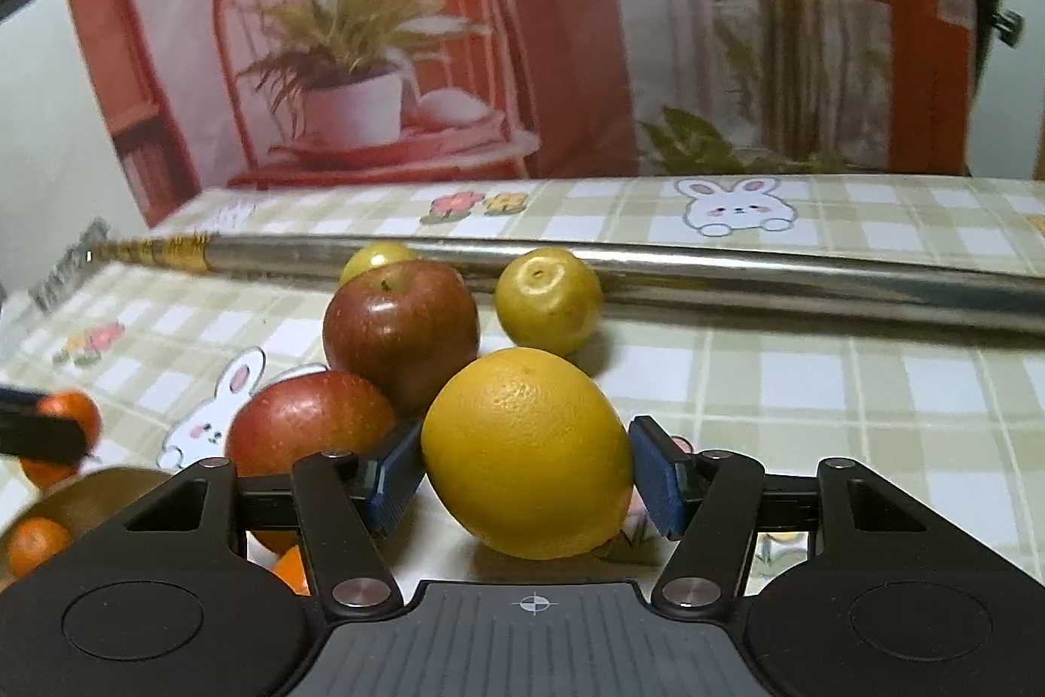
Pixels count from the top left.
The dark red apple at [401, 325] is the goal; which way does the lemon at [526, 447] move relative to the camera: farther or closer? farther
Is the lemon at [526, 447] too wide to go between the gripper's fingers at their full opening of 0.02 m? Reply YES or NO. YES
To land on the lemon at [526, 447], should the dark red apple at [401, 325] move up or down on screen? down
